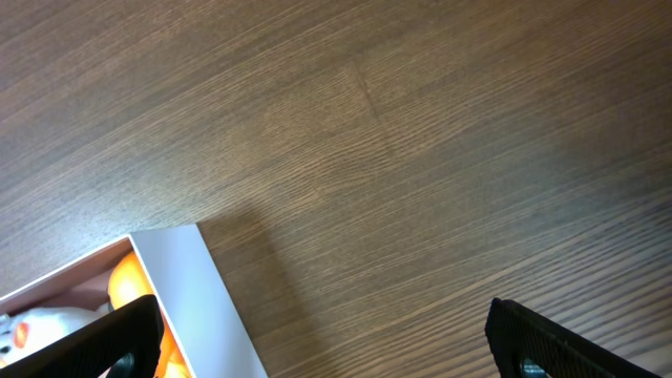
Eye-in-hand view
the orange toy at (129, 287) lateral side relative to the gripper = left
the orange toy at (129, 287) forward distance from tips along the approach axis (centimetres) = 13
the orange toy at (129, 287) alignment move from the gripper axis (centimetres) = left by 15, then down by 10
